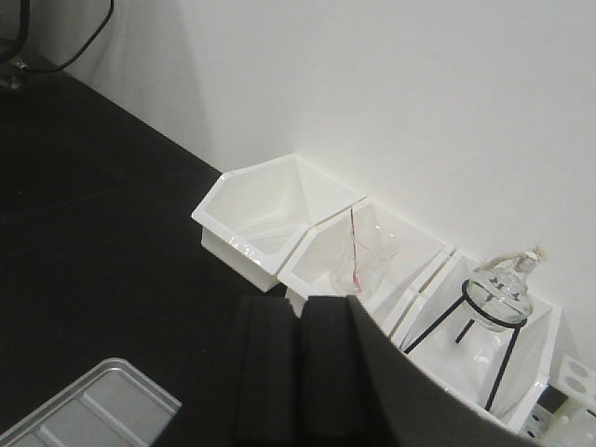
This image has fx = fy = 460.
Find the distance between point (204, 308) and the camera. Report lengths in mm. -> roughly 588mm
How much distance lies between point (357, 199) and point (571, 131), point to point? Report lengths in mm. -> roughly 309mm
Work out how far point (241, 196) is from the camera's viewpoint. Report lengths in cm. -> roughly 71.0cm
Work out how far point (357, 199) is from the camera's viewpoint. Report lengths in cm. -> roughly 75.1cm
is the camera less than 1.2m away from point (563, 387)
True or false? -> true
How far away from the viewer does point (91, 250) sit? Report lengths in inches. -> roughly 24.4in
